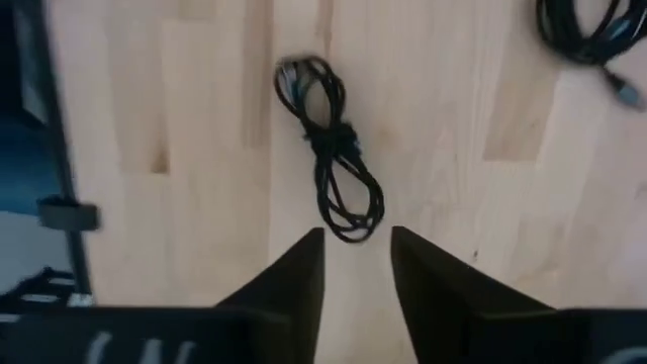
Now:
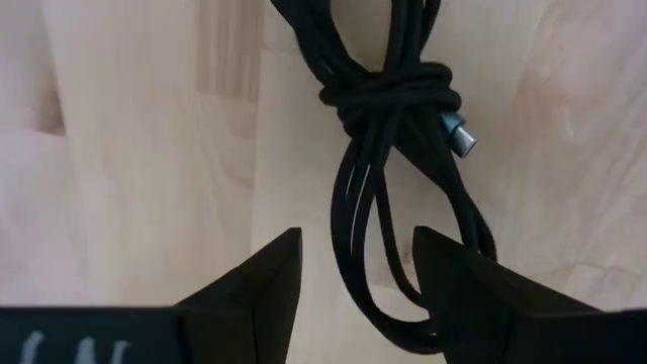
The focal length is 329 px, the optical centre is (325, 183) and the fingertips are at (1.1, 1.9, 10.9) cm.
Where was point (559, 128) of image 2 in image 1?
[400, 146]
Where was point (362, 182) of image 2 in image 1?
[323, 174]
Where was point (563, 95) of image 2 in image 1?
[398, 133]
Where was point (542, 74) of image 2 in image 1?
[387, 125]
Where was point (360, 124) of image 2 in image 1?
[321, 148]
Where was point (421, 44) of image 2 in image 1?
[339, 117]
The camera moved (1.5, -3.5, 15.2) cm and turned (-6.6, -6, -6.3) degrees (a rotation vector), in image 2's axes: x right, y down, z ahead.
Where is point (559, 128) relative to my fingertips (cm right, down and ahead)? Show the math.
In image 1: (400, 146)
Lens distortion: small
Without the rotation = (400, 146) rotated by (6.6, 6, 6.3) degrees = (445, 116)
Disparity in x = 445 − 559 = -114 px
Pixels from centre = 445 − 325 = 120 px
Depth = (focal length × move right − pixels from centre × move ahead) ÷ disparity = (329 × 1.5 − 120 × 15.2) ÷ (-114) = (493.5 − 1824) ÷ (-114) = -1330.5 ÷ (-114) = 11.7 cm
Right of the camera = (x − centre x) × depth ÷ focal length = (559 − 325) × 11.7 ÷ 329 = 8.3 cm
Down from the camera = (y − centre y) × depth ÷ focal length = (128 − 183) × 11.7 ÷ 329 = -2.0 cm
Offset = (right, down, depth) − fingertips = (8.3, -2.0, 11.7) − (1.1, 1.9, 10.9) = (7.2, -3.9, 0.8) cm
Between the fingers? no
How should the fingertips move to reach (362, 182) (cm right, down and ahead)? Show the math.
In image 1: (323, 174)
Lens distortion: small
Without the rotation = (323, 174) rotated by (6.6, 6, 6.3) degrees = (361, 137)
Disparity in y = 137 − 182 = -45 px
Pixels from centre = 137 − 183 = -46 px
Depth = (focal length × move down − pixels from centre × move ahead) ÷ disparity = (329 × (-3.5) − (-46) × 15.2) ÷ (-45) = (-1151.5 − (-699.2)) ÷ (-45) = -452.3 ÷ (-45) = 10.1 cm
Right of the camera = (x − centre x) × depth ÷ focal length = (362 − 325) × 10.1 ÷ 329 = 1.1 cm
Down from the camera = (y − centre y) × depth ÷ focal length = (182 − 183) × 10.1 ÷ 329 = 0.0 cm
Offset = (right, down, depth) − fingertips = (1.1, 0.0, 10.1) − (1.1, 1.9, 10.9) = (0.0, -1.9, -0.8) cm
Between the fingers? no
